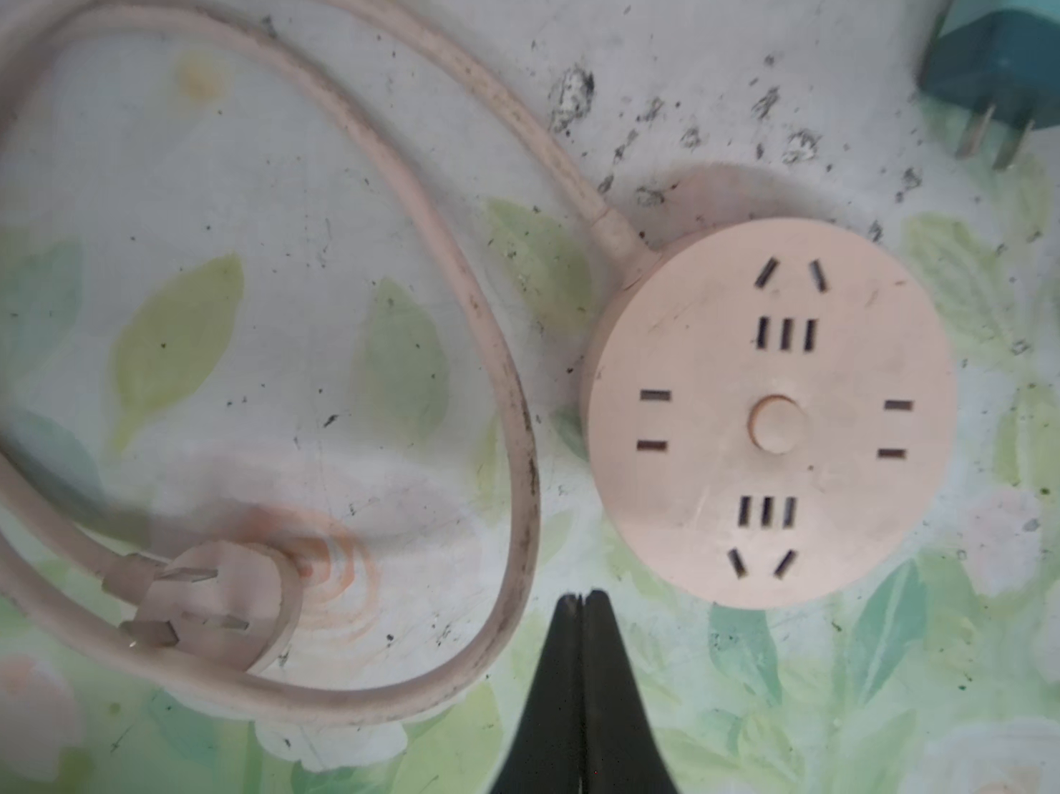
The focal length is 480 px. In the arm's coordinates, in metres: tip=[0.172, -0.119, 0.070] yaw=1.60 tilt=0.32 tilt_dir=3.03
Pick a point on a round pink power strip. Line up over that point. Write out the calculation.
Round pink power strip: at (771, 372)
Going straight down, the gripper lands at: (578, 487)
Gap right in the picture ≈ 0.049 m
Gap up in the picture ≈ 0.041 m
Picture right, in the arm's axes = (cos(yaw), sin(yaw)) = (cos(1.60), sin(1.60)) = (-0.029, 1.000)
Picture up, in the arm's axes = (-sin(yaw), cos(yaw)) = (-1.000, -0.029)
Move = gap right × picture right + gap up × picture up = 0.049 × (-0.029, 1.000) + 0.041 × (-1.000, -0.029) = (-0.042, 0.048) m
New position = tip + move = (0.172, -0.119) + (-0.042, 0.048) = (0.130, -0.071) m
Length of the move = √((-0.042)² + 0.048²) = 0.064 m
Lined up before the move (within 0.02 m)? 0.064 ≥ 0.02, so no
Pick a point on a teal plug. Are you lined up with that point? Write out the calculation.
Teal plug: at (1053, 17)
Going straight down, the gripper lands at: (578, 487)
Gap right in the picture ≈ 0.120 m
Gap up in the picture ≈ 0.124 m
Picture right, in the arm's axes = (cos(yaw), sin(yaw)) = (cos(1.60), sin(1.60)) = (-0.029, 1.000)
Picture up, in the arm's axes = (-sin(yaw), cos(yaw)) = (-1.000, -0.029)
Move = gap right × picture right + gap up × picture up = 0.120 × (-0.029, 1.000) + 0.124 × (-1.000, -0.029) = (-0.127, 0.116) m
New position = tip + move = (0.172, -0.119) + (-0.127, 0.116) = (0.045, -0.003) m
Length of the move = √((-0.127)² + 0.116²) = 0.172 m
Lined up (within 0.02 m)? 0.172 ≥ 0.02, so no
